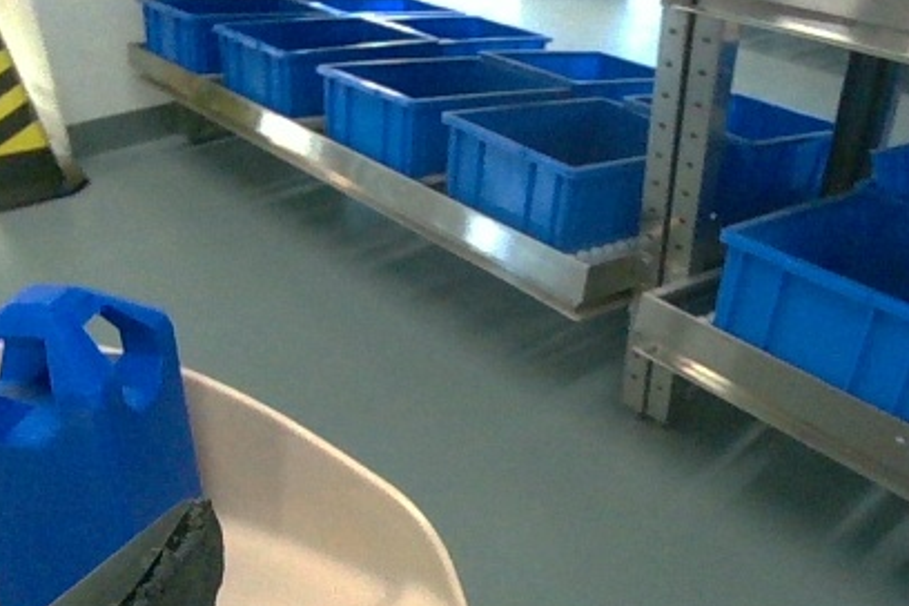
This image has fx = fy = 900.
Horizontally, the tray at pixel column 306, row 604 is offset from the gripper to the left.
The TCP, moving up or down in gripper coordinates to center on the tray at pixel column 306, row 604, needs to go 11.9 cm down.
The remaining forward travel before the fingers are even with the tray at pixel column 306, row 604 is 9.9 cm.
